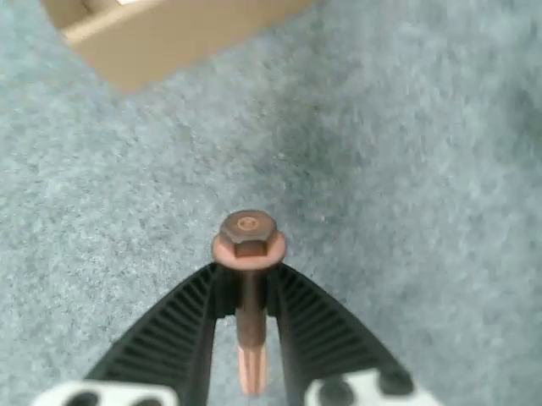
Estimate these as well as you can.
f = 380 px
The 3D distance between the copper bolt at (247, 241) and the spot at pixel (184, 109) comes to 12.8 cm.
Relative to the camera, the copper bolt at (247, 241) sits at a depth of 11.1 cm.
The estimated distance from the spot at pixel (290, 332) to the spot at pixel (49, 71) is 19.9 cm.
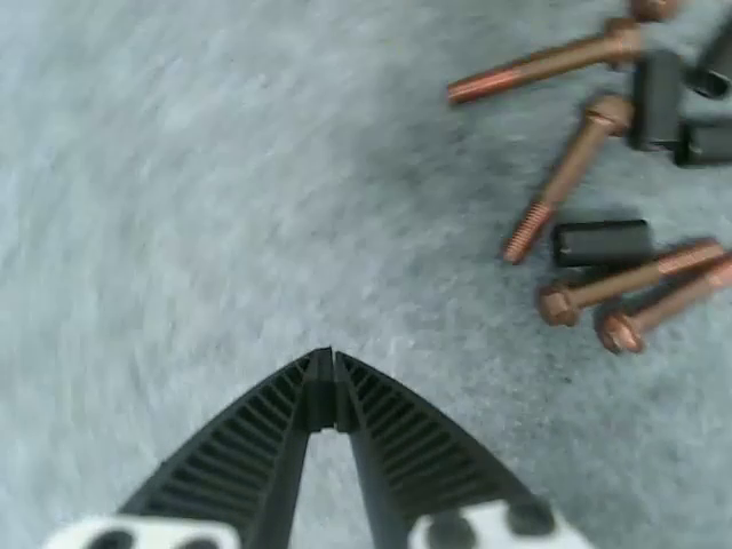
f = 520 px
The 3D distance between the grey felt worktop at (173, 172) and the spot at pixel (376, 235) comes to 7.7 cm.
Relative to the camera, the grey felt worktop at (173, 172) sits at a depth of 18.7 cm.
The estimated distance from the spot at pixel (614, 244) to the spot at pixel (484, 340) is 5.9 cm.
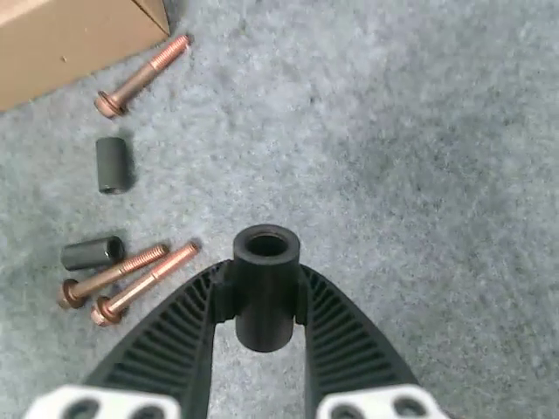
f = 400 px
The 3D distance between the black cylindrical sleeve at (266, 305) and the spot at pixel (172, 167) comes to 16.2 cm.
Relative to the camera, the black cylindrical sleeve at (266, 305) sits at a depth of 11.6 cm.
The estimated distance from the spot at pixel (417, 100) to the spot at pixel (295, 92) is 7.0 cm.
